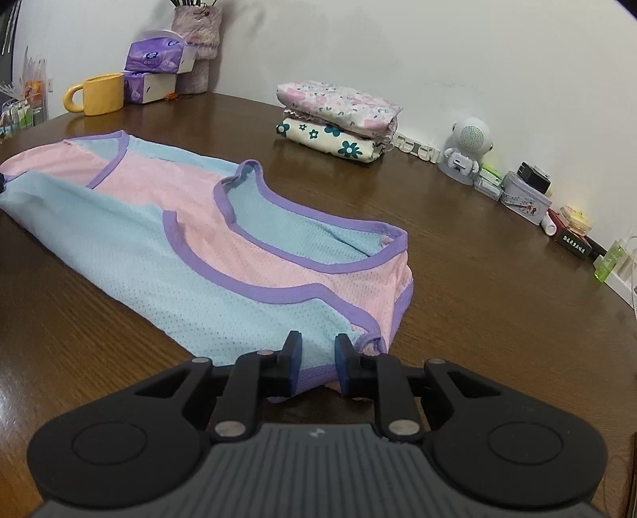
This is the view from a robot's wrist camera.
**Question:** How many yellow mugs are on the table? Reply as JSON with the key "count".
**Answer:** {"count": 1}

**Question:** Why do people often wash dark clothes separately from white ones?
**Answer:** Dye from dark clothes can run and stain the white ones.

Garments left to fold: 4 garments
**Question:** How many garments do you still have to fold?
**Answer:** I still have 4 garments to fold.

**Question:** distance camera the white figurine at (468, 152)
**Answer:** Approx. 49.5 centimetres.

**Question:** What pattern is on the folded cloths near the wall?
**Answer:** A floral print

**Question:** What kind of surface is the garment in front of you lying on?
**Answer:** A dark brown wooden table

